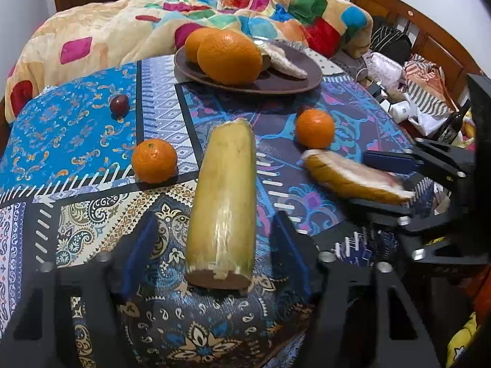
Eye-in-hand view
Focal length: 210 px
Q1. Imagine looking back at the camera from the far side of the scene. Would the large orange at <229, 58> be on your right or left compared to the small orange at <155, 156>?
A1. left

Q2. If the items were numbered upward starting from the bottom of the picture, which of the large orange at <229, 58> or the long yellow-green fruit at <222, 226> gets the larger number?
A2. the large orange

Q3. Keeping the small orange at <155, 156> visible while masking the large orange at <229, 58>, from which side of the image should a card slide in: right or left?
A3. right

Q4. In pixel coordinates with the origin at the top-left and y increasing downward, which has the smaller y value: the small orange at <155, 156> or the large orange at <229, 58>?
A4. the large orange

